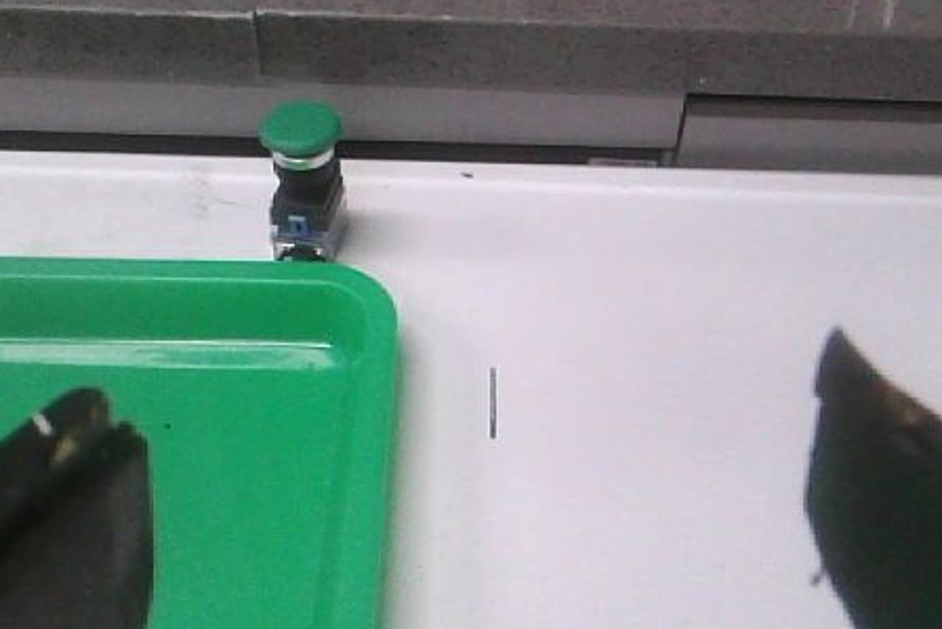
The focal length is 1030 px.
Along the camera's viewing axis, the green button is 480 mm out.
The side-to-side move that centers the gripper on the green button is 75 mm to the left.
